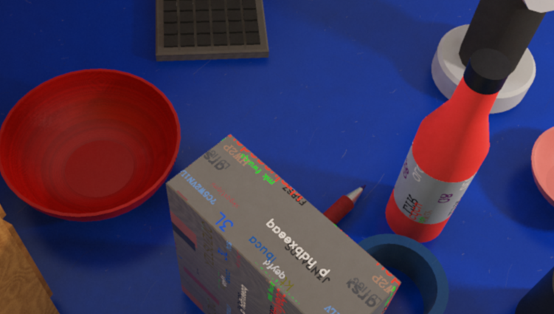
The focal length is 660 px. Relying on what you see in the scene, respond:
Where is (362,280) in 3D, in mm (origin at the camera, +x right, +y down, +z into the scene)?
(54, 78, 417)

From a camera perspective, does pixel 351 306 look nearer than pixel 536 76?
Yes

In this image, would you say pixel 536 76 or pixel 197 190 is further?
pixel 536 76

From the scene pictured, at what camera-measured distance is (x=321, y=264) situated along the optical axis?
0.421 metres

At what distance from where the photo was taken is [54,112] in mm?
677

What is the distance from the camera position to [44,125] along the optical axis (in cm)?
67.1

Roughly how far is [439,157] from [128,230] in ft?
0.997

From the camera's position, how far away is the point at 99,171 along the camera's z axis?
0.669 m

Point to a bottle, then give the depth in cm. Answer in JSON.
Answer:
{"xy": [447, 151], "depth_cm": 53.0}

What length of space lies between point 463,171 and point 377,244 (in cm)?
10.6

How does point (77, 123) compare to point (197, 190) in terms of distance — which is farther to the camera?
point (77, 123)

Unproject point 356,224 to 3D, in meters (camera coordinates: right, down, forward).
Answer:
(0.080, 0.068, 0.658)

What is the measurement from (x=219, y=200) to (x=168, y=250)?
0.682 feet

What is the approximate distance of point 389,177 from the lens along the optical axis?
69.2 cm

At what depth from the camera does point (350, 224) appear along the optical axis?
657 mm

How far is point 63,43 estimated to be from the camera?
0.766 m

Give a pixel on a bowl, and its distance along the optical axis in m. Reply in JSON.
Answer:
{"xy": [88, 144], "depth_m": 0.686}

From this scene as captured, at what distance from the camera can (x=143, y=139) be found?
0.686 meters

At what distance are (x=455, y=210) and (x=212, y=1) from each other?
37.7 cm
